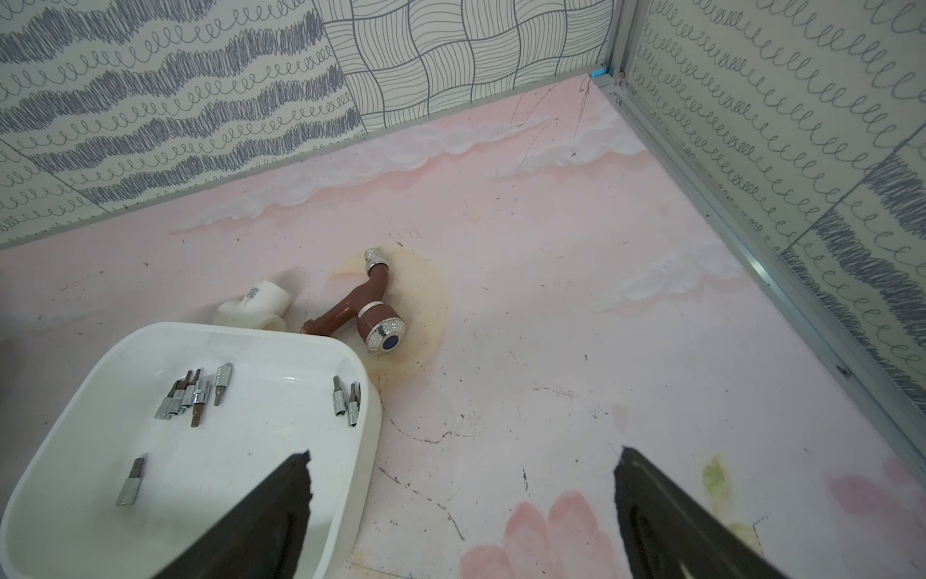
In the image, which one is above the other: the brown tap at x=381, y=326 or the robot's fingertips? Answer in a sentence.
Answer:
The brown tap at x=381, y=326 appears above the robot's fingertips in the image.
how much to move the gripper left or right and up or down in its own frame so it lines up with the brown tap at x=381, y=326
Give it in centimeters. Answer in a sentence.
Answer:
The alignment correction needed for the brown tap at x=381, y=326 in the gripper's frame is 6.9 centimeters to the left and 6.9 centimeters down.
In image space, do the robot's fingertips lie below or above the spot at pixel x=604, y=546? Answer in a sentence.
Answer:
The robot's fingertips appear above the spot at pixel x=604, y=546 in the picture.
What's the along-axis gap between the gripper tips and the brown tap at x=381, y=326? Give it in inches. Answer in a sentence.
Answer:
Projected onto the approach axis, the distance from the fingertips to the brown tap at x=381, y=326 comes to 6.7 inches.
